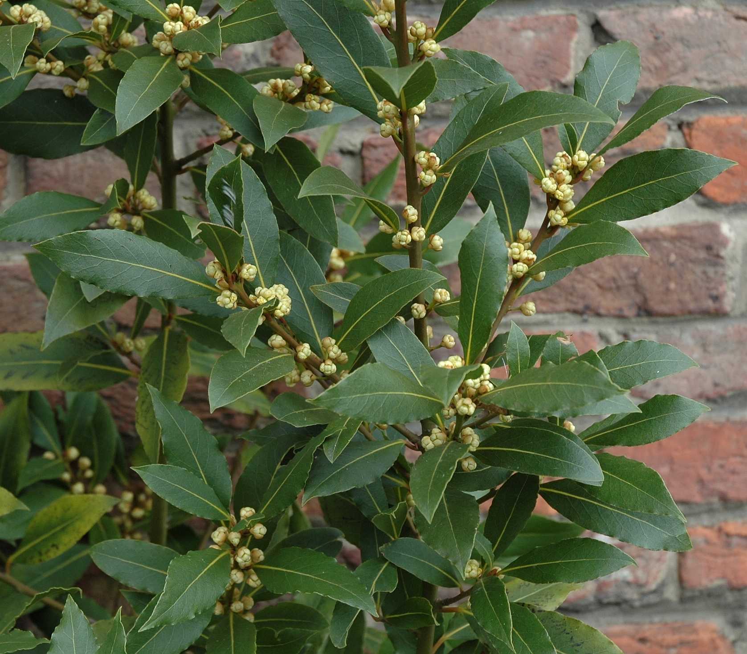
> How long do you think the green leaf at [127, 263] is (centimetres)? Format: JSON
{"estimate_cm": 9.2}
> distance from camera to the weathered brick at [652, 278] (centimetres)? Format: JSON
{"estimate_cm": 96.1}
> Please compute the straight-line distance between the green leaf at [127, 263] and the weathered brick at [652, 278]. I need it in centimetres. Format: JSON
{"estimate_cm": 49.6}
